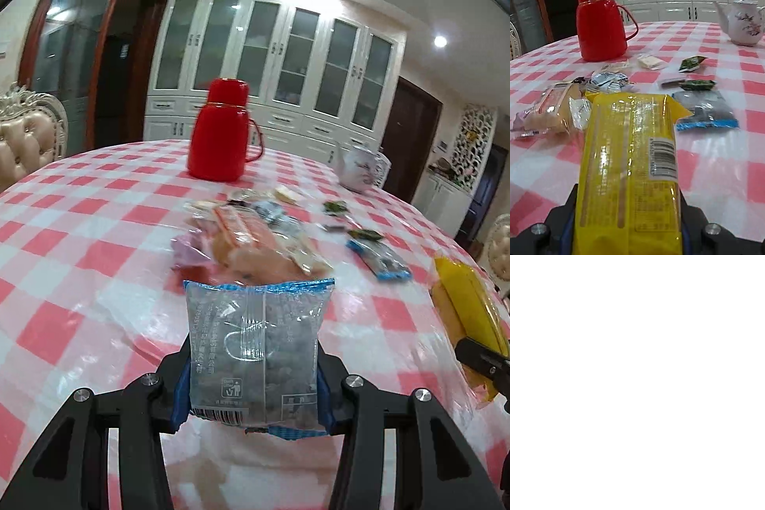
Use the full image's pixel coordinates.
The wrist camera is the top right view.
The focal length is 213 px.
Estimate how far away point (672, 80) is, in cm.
35.8
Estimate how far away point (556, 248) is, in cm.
6.8
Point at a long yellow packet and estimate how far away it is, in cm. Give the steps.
Position in the image: (629, 182)
Edges: (578, 185), (678, 195)
Apparent span = sqrt((678 - 578)^2 + (195 - 185)^2) = 100 px
True span ≈ 4.4 cm
Depth = focal length * true span / apparent span = 213 * 4.4 / 100 = 9.4 cm
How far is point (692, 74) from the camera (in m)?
0.391
